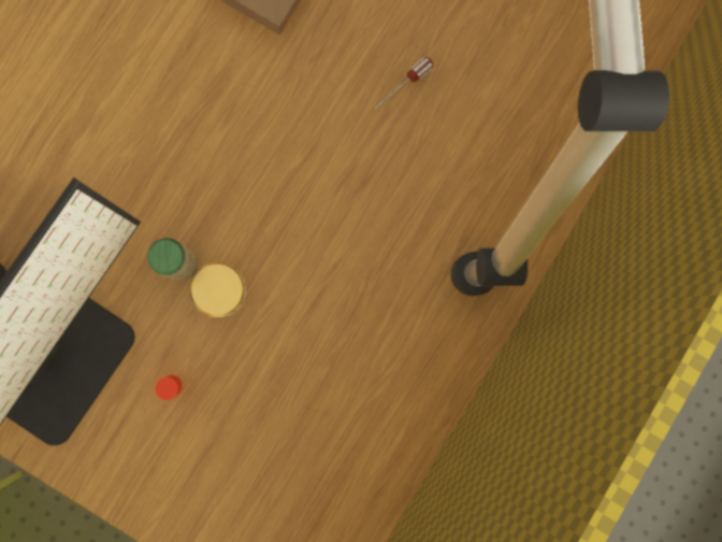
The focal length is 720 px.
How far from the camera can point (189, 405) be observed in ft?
3.629

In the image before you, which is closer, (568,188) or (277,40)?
(568,188)

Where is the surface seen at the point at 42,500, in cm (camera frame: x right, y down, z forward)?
(-81.2, 58.5, 178.4)

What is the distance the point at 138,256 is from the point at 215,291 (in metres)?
0.143

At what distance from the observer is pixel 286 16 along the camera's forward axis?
1132 mm

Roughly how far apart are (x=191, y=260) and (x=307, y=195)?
216mm

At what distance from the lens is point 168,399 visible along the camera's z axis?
3.475 feet

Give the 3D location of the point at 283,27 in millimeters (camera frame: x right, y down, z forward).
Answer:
(-126, -392, 1151)

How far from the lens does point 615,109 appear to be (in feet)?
2.037

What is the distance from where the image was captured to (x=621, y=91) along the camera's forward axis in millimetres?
619

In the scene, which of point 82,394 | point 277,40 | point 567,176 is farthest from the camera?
point 277,40

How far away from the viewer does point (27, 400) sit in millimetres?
1073

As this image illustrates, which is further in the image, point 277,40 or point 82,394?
point 277,40

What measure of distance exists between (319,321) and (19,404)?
479 millimetres

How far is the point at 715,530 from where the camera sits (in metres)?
1.950

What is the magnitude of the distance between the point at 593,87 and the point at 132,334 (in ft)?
2.510

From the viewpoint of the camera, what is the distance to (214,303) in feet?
3.564
